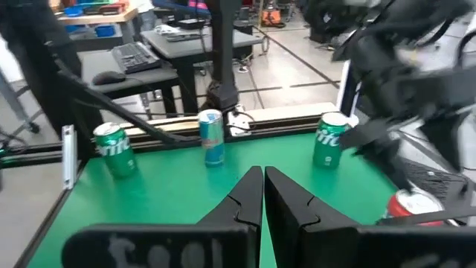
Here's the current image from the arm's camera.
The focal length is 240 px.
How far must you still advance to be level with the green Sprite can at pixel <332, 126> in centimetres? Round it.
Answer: 39 cm in the pointing direction.
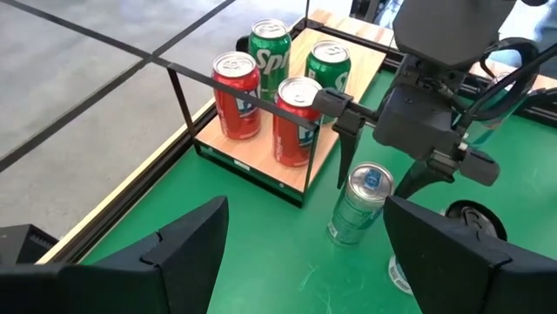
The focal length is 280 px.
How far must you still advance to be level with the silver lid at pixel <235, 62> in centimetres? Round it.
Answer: 30 cm in the pointing direction.
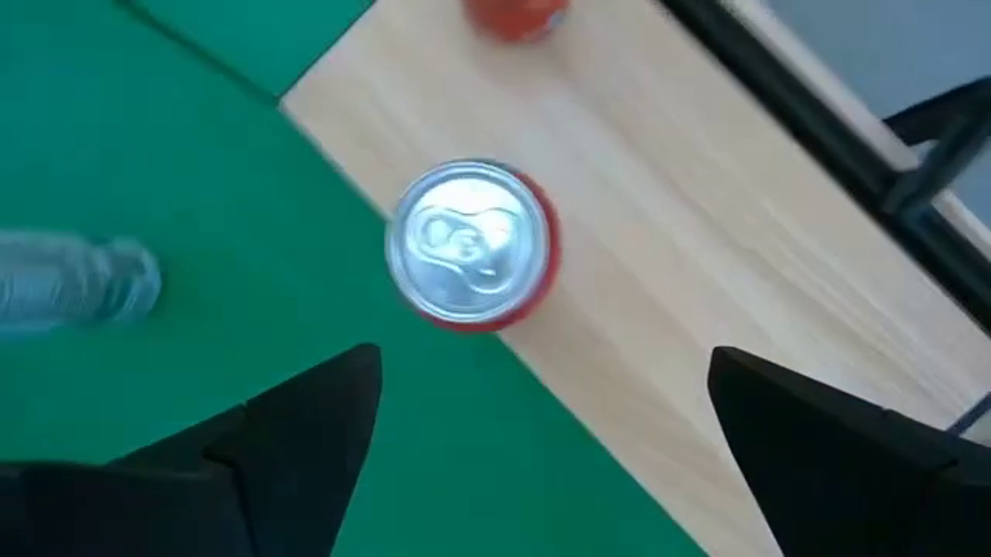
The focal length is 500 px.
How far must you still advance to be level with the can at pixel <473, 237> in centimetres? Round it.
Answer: 3 cm in the pointing direction.
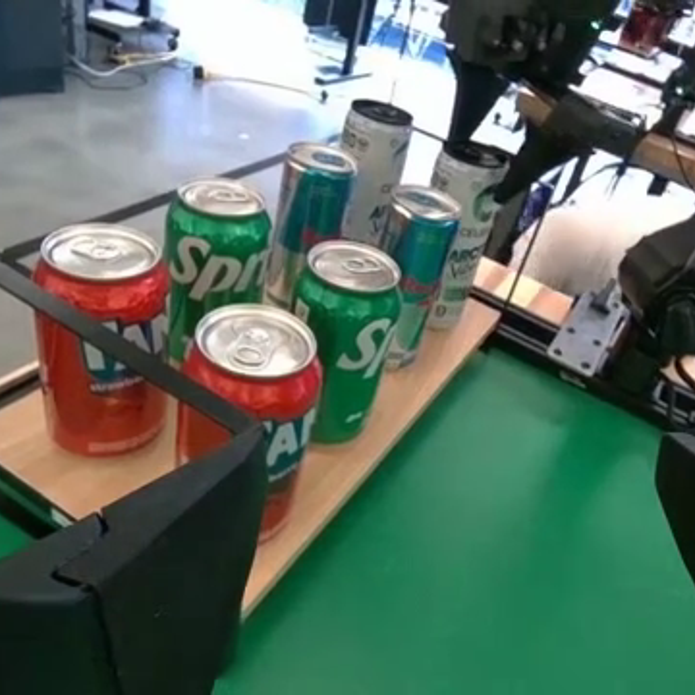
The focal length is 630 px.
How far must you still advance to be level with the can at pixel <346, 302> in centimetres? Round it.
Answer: 24 cm in the pointing direction.
